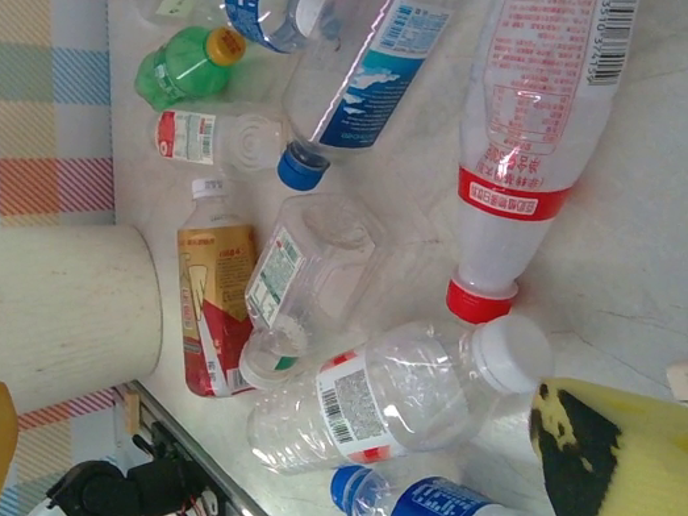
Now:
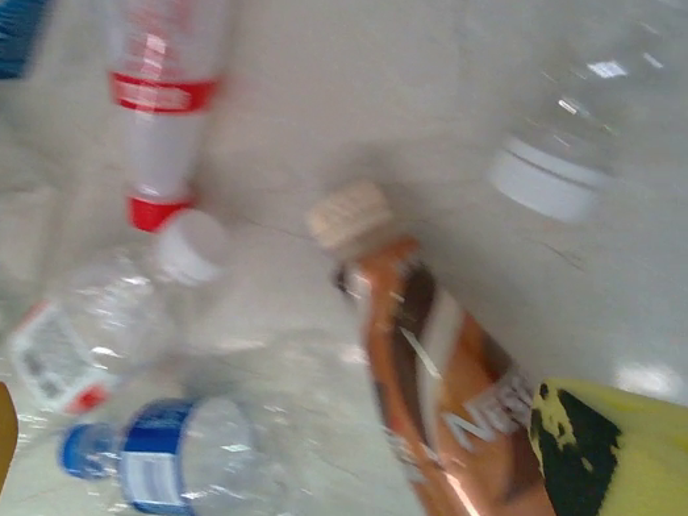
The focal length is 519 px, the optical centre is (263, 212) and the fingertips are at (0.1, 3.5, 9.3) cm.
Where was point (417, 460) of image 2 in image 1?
out of view
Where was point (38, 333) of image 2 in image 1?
[342, 381]
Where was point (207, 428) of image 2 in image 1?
out of view
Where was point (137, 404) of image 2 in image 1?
[416, 475]
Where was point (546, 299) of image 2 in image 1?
out of view
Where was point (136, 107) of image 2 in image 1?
[480, 206]
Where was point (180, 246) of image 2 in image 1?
[499, 352]
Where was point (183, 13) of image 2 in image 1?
[553, 128]
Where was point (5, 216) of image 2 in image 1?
[333, 266]
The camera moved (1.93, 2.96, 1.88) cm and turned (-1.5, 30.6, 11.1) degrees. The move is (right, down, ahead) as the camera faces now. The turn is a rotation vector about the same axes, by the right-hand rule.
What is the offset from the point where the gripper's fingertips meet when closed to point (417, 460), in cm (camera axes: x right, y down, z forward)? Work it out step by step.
Same point in image 1: out of view, so can't triangulate
Depth ≈ 18.1 cm
Right of the camera = (x - centre x) * depth / focal length = (417 - 263) * 18.1 / 519 = 5.4 cm
Down from the camera = (y - centre y) * depth / focal length = (460 - 212) * 18.1 / 519 = 8.6 cm
Offset = (right, down, depth) - fingertips = (5.4, 8.6, 18.1) - (0.1, 3.5, 9.3) = (5.3, 5.1, 8.8) cm
Between the fingers? no
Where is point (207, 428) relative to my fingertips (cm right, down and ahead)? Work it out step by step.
Same point in image 1: out of view, so can't triangulate
Depth ≈ 23.6 cm
Right of the camera = (x - centre x) * depth / focal length = (207 - 263) * 23.6 / 519 = -2.5 cm
Down from the camera = (y - centre y) * depth / focal length = (428 - 212) * 23.6 / 519 = 9.8 cm
Offset = (right, down, depth) - fingertips = (-2.5, 9.8, 23.6) - (0.1, 3.5, 9.3) = (-2.6, 6.3, 14.3) cm
Between the fingers? no
